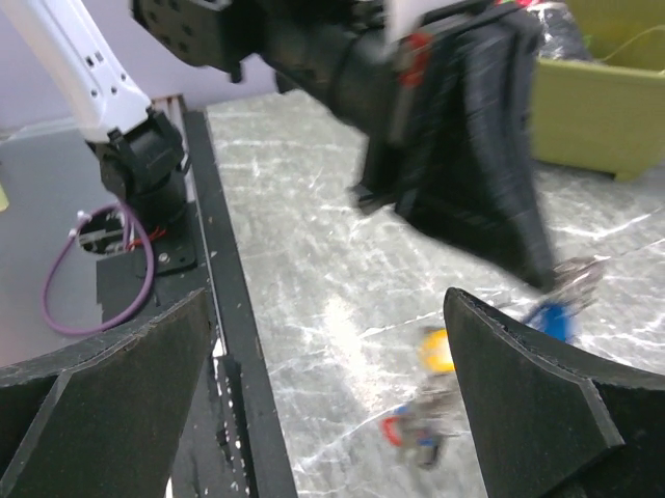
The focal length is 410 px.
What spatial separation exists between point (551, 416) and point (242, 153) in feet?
2.016

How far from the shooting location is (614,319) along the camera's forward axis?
1.462 ft

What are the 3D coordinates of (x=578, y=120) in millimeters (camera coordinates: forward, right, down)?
(521, 307, -163)

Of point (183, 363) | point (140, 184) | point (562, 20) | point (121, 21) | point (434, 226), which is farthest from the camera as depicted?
point (121, 21)

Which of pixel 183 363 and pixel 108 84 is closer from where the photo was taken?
pixel 183 363

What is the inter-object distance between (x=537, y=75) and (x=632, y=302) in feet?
0.941

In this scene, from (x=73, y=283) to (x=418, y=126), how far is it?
1.526 ft

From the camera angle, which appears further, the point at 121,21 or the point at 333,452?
the point at 121,21

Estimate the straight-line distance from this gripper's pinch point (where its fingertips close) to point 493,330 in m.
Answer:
0.064

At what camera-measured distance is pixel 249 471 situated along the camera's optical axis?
0.352 meters

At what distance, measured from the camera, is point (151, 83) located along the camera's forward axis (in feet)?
2.252

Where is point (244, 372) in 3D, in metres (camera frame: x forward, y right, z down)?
(0.410, -0.096, 0.127)

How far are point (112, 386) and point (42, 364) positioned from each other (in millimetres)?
14

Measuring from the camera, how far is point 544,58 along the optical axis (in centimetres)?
47.6

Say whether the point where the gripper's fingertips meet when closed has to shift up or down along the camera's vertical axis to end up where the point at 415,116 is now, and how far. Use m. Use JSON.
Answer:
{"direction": "up", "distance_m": 0.072}

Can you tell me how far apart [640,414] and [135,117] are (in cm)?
46.9

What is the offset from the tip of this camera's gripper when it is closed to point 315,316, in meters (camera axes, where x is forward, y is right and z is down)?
(0.300, -0.022, 0.058)

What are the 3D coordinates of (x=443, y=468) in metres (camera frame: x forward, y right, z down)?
(0.353, 0.090, 0.193)

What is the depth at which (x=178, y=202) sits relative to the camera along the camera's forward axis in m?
0.520

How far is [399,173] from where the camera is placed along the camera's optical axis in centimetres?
20.2

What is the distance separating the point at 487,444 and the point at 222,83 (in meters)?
0.747

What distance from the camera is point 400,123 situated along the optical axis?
172mm

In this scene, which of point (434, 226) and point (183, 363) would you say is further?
point (434, 226)

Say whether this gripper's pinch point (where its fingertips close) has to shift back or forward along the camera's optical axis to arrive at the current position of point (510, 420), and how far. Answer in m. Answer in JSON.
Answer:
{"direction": "back", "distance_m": 0.056}

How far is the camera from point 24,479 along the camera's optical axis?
6.7cm

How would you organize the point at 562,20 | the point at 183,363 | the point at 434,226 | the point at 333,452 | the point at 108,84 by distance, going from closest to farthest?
1. the point at 183,363
2. the point at 434,226
3. the point at 333,452
4. the point at 108,84
5. the point at 562,20

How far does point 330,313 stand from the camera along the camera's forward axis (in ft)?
1.479
